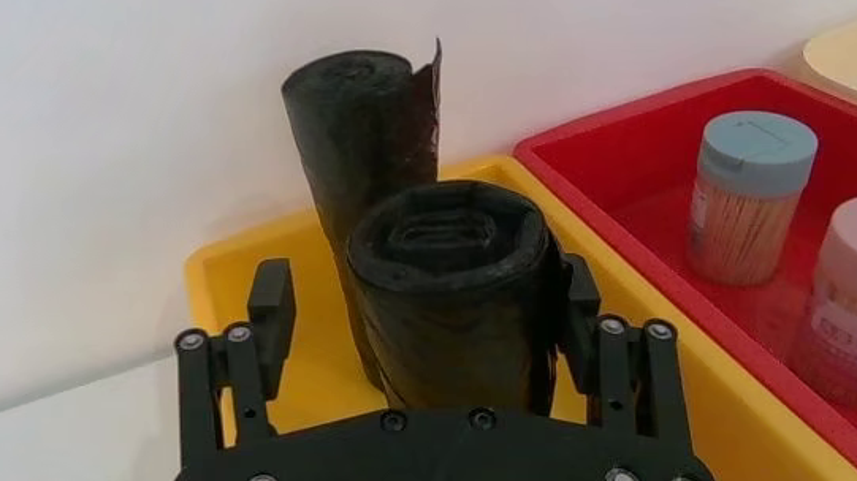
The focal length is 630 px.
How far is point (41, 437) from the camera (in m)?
0.312
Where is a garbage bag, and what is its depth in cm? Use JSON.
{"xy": [457, 258], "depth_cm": 16.2}
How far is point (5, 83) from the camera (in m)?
0.259
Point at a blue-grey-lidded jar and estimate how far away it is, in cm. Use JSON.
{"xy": [756, 159], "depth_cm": 28.5}
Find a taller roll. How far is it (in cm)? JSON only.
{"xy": [361, 113], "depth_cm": 20.7}
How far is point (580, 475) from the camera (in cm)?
10.5
